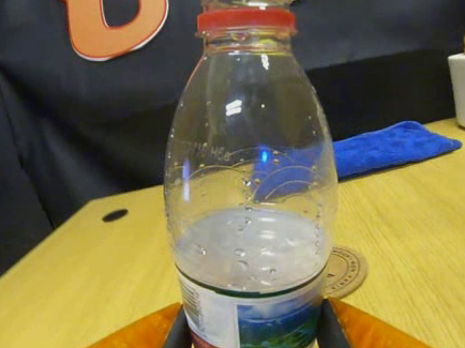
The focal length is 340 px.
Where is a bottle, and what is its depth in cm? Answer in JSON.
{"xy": [248, 151], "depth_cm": 8.7}
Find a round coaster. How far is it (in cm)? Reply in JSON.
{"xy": [348, 266], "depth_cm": 28.3}
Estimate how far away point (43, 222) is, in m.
0.753
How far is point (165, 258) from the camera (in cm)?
38.6
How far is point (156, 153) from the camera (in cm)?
71.5
